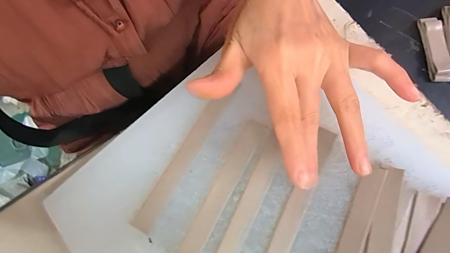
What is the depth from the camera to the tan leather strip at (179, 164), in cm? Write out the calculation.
Opposite edges: (218, 99), (139, 230)
True size parallel to the image plane ≈ 12.3 cm
Size in pixels = sqrt((218 - 139)^2 + (230 - 99)^2) = 153 px
Focal length ≈ 250 px
Distance from the camera = focal length * true size / size in pixels = 250 * 12.3 / 153 = 20.1 cm
